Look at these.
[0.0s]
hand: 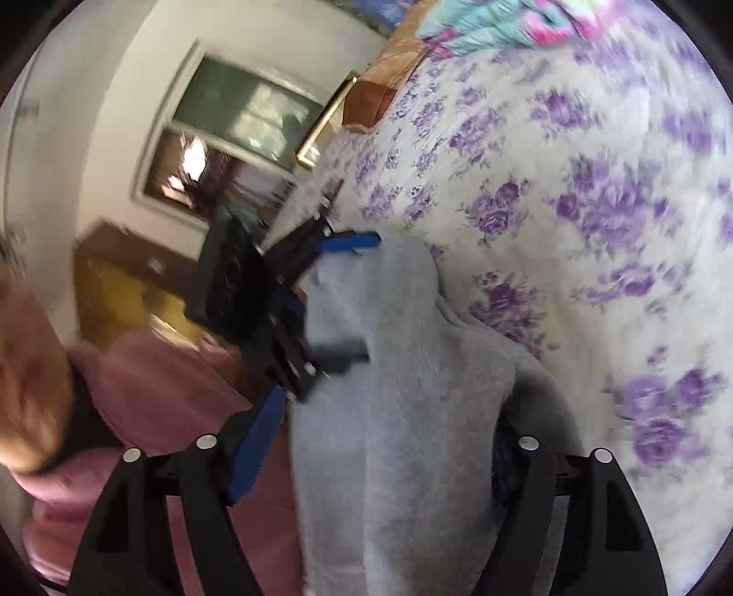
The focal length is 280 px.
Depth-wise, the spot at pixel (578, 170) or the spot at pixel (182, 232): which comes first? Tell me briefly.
The spot at pixel (578, 170), it seems.
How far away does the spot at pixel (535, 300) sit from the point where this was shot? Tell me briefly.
I'd say 133 millimetres.
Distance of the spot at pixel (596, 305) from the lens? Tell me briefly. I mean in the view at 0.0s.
Close to 99 millimetres.
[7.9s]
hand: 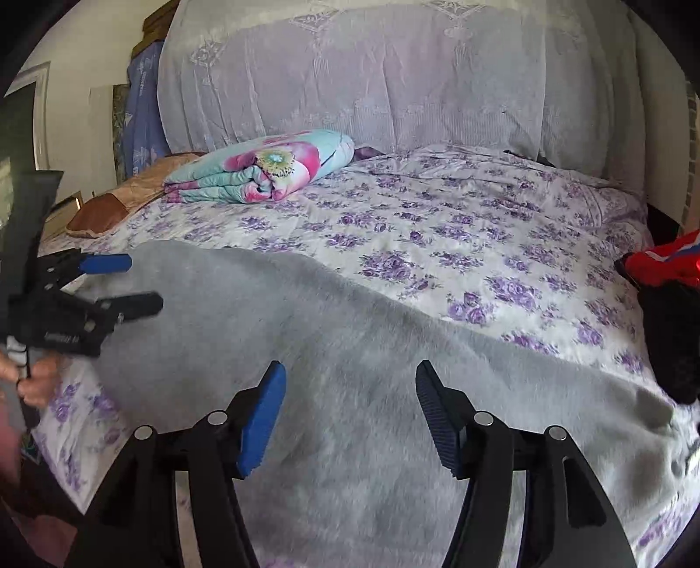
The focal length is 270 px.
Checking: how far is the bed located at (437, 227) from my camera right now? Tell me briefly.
Roughly 431 millimetres from the viewpoint.
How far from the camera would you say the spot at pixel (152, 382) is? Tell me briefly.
It's about 174 millimetres away.
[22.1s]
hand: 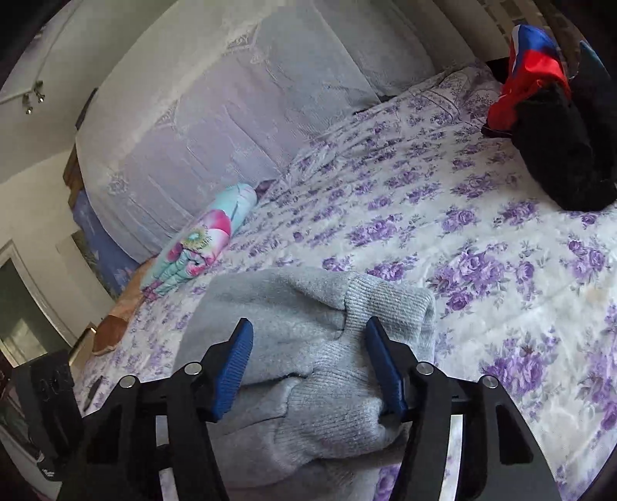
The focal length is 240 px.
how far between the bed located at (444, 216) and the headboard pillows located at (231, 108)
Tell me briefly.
About 852 millimetres, straight-line.
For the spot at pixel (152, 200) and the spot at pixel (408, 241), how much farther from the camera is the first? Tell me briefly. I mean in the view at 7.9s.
Around 215 millimetres deeper.
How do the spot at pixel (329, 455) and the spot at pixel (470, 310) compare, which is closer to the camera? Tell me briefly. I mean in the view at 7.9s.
The spot at pixel (329, 455) is closest.
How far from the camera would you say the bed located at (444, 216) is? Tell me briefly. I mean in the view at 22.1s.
246 millimetres or so.
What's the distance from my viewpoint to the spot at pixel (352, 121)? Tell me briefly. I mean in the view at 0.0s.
I'd say 656 millimetres.
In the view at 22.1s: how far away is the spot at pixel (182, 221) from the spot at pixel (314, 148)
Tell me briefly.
The distance is about 714 millimetres.
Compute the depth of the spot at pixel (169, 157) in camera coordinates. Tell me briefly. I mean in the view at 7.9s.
Roughly 783 millimetres from the viewpoint.
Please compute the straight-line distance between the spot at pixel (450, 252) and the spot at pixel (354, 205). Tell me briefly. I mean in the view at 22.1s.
It's about 239 millimetres.
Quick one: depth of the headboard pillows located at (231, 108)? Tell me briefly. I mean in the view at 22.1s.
The headboard pillows located at (231, 108) sits about 731 millimetres away.
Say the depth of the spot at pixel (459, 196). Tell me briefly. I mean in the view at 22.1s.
Maybe 255 millimetres.
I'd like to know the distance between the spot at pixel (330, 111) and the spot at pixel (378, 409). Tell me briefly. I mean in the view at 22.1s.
Straight line: 819 millimetres.
